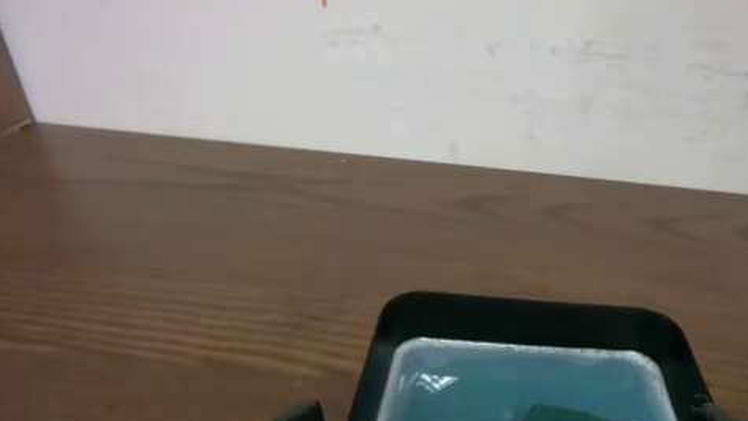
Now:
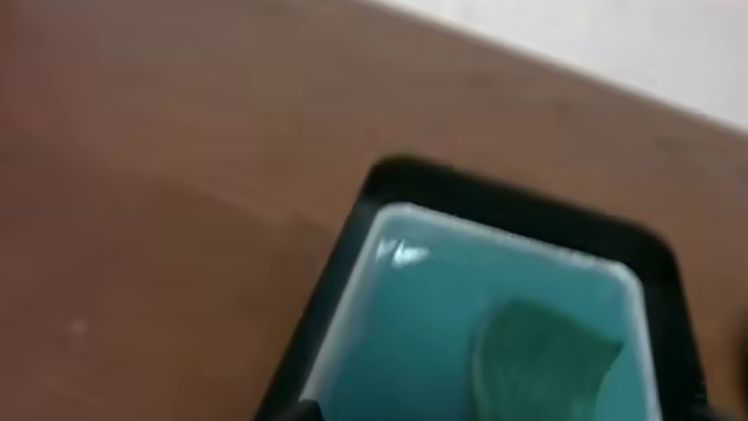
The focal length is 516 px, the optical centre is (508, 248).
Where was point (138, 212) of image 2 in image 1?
[181, 397]
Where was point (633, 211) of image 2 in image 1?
[638, 295]
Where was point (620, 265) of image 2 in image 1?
[632, 351]
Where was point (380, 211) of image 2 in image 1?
[397, 350]
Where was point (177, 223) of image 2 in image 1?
[216, 400]
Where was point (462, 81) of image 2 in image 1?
[457, 211]
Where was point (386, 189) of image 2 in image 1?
[398, 328]
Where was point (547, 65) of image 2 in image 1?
[533, 178]
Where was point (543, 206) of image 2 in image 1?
[546, 312]
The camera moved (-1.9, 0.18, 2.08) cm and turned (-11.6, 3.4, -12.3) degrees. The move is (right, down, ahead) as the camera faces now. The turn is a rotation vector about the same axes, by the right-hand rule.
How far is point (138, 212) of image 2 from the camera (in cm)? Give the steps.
In image 1: (181, 397)
Lens distortion: small
With the camera's turn undone = (181, 397) rotated by (11.6, -3.4, 12.3) degrees = (131, 217)
Parallax in x = 131 - 138 = -7 px, too small to triangulate
Depth by eye ≈ 26.5 cm
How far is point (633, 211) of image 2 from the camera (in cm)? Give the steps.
In image 1: (638, 295)
Lens distortion: small
With the camera's turn undone = (638, 295) rotated by (11.6, -3.4, 12.3) degrees = (604, 214)
Parallax in x = 604 - 633 = -29 px
Pixels from centre = 604 - 508 = 96 px
Depth = (focal length · move right - pixels from centre · move ahead) / parallax = (516 · (-1.9) - 96 · 2.08) / (-29) = (-980.4 - 199.68) / (-29) = -1180.08 / (-29) = 40.7 cm
